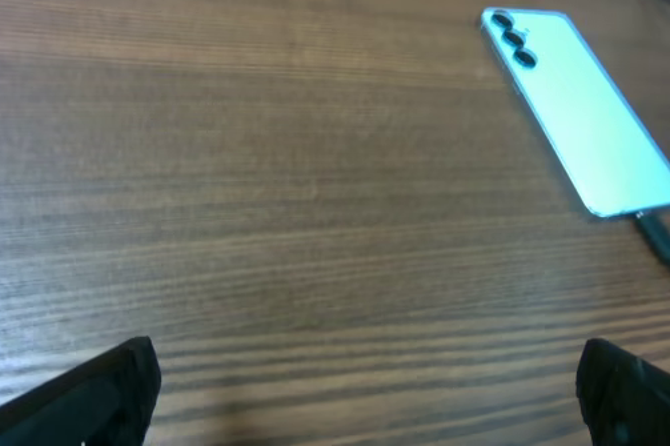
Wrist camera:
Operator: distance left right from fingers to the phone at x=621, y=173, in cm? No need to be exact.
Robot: Probably 13 cm to the right.
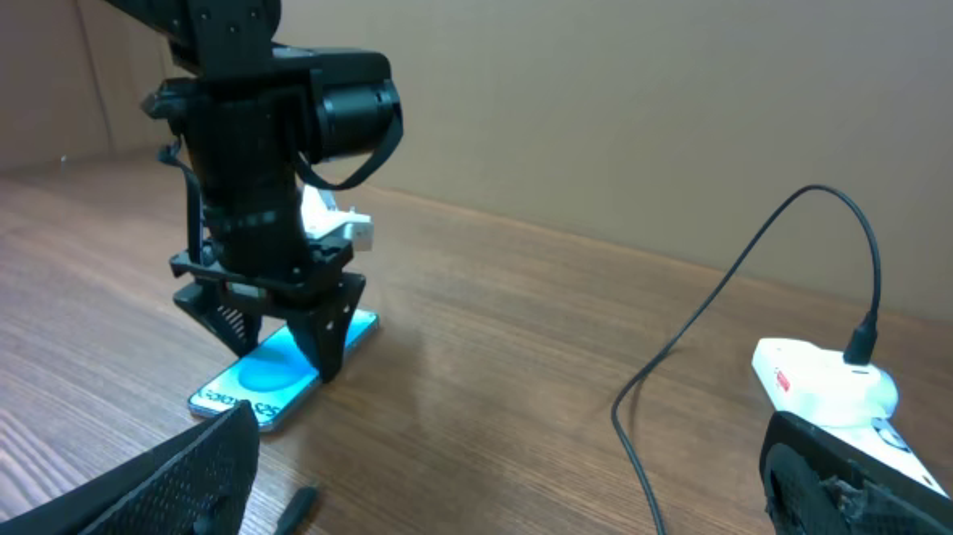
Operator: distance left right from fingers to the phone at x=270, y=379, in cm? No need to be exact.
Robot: Probably 17 cm to the left.
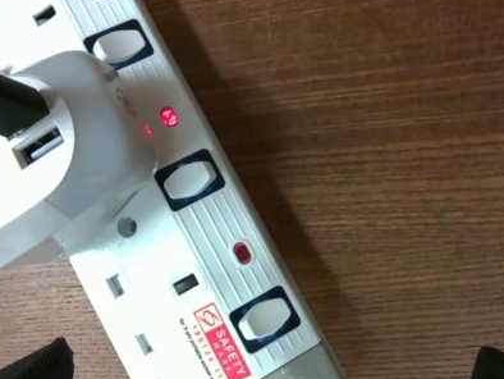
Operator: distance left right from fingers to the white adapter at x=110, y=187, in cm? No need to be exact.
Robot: Probably 5 cm to the left.
